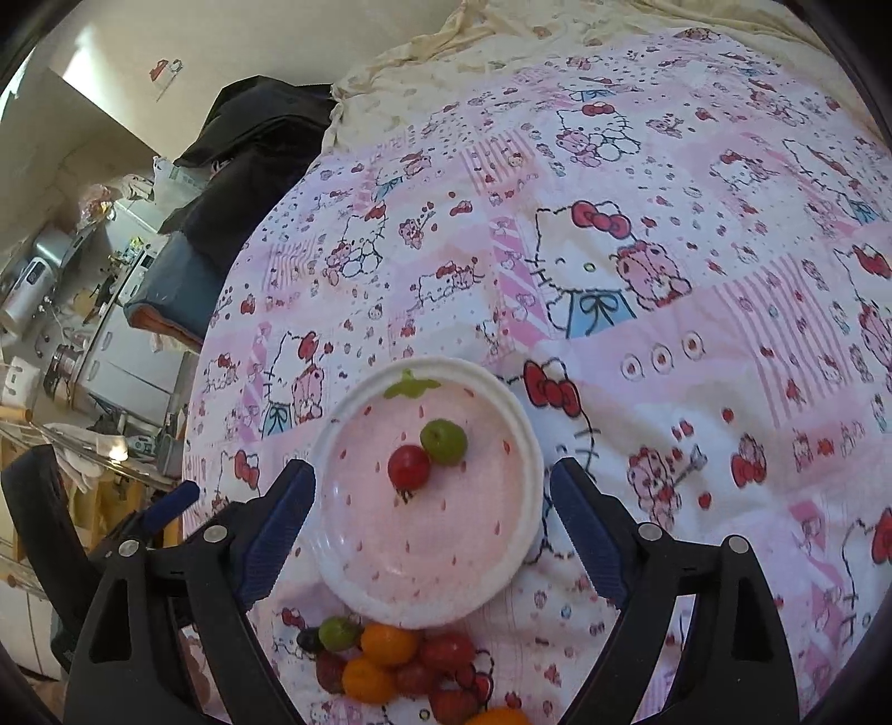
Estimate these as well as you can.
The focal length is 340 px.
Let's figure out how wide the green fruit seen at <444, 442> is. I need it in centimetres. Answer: 3.4 centimetres.
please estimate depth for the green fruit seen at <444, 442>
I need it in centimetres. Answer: 22.8 centimetres.
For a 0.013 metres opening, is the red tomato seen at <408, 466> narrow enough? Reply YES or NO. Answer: NO.
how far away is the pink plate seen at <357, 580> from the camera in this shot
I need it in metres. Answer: 0.220 metres.
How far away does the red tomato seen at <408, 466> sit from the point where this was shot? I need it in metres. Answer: 0.233 metres.
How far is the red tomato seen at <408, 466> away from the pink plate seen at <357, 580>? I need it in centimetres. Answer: 10.0 centimetres.
